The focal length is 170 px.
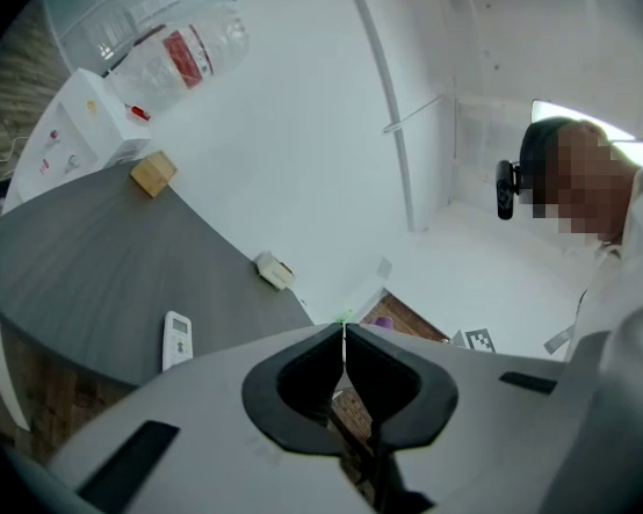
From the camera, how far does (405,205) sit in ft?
5.137

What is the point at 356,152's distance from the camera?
987mm

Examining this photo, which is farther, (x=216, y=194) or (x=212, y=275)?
(x=216, y=194)

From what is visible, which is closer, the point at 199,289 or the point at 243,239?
the point at 199,289

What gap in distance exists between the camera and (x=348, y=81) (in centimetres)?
69.5

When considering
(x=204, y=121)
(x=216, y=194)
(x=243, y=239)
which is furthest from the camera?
(x=243, y=239)

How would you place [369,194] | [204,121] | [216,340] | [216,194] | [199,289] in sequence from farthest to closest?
[369,194] > [216,194] > [204,121] > [199,289] > [216,340]

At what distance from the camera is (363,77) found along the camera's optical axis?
27.76 inches

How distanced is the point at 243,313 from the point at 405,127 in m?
1.490

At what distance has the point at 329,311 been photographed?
1.738 metres

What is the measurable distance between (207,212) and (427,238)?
7.055ft

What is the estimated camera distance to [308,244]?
1177 mm

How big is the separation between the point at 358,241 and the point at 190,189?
3.950ft

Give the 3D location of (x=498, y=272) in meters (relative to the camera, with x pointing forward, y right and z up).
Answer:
(1.297, 1.809, -0.206)

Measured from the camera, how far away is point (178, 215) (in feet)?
1.819

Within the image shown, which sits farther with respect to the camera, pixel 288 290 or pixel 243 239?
pixel 288 290

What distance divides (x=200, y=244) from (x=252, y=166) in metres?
0.436

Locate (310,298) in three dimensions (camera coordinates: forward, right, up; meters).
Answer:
(1.485, -0.096, -0.356)

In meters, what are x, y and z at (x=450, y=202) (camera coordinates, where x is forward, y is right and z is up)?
(1.957, 1.777, 0.730)

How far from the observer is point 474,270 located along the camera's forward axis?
4.739ft

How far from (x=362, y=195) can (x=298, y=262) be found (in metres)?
0.673

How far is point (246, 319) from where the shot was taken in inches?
20.30

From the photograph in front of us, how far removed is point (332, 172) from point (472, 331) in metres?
1.017
